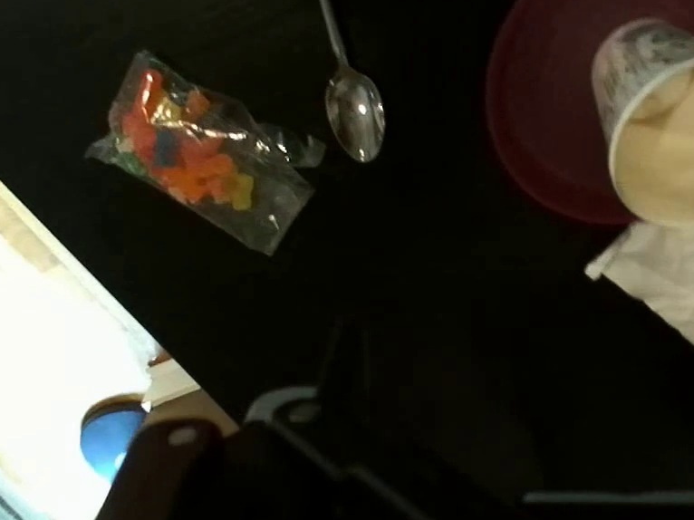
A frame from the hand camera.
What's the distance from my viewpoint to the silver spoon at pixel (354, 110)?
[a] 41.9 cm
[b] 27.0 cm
a
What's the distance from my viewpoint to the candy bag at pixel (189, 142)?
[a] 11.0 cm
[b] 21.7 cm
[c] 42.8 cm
c
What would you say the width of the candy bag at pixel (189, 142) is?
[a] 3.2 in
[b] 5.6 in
a
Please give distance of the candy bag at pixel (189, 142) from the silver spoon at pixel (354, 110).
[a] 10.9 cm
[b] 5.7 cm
a
